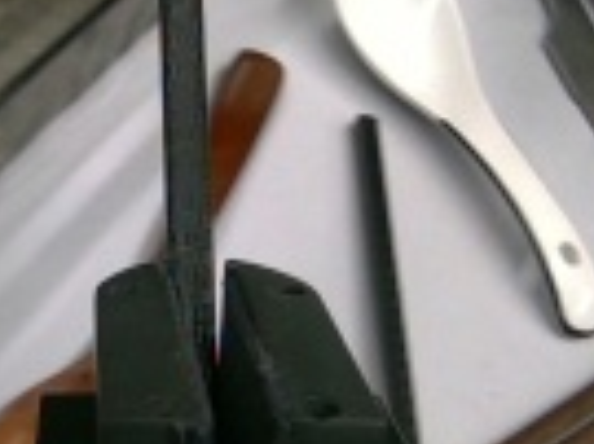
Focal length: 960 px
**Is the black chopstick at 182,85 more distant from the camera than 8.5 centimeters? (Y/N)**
Y

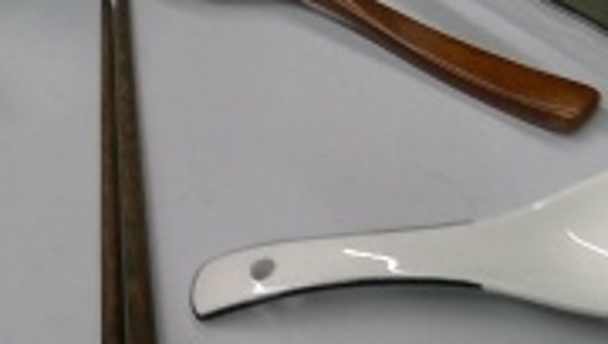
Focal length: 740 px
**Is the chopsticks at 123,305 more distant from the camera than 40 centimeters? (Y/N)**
N

